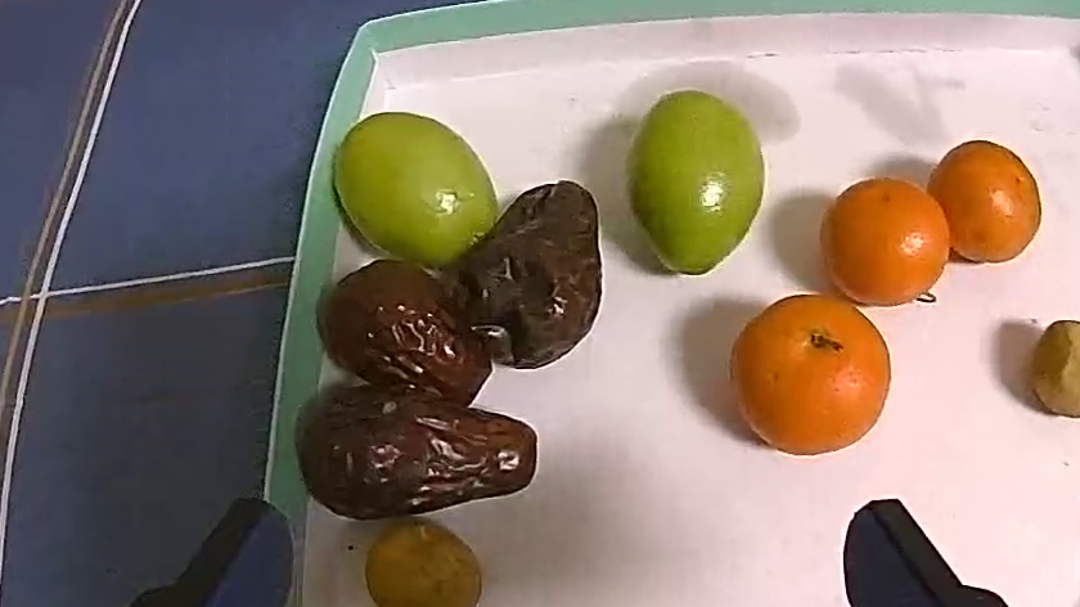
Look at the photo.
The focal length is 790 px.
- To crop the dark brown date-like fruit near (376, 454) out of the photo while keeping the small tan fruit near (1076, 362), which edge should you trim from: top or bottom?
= bottom
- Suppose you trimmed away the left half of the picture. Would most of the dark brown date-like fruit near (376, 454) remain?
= no
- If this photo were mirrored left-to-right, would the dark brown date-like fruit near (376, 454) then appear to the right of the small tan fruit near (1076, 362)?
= yes
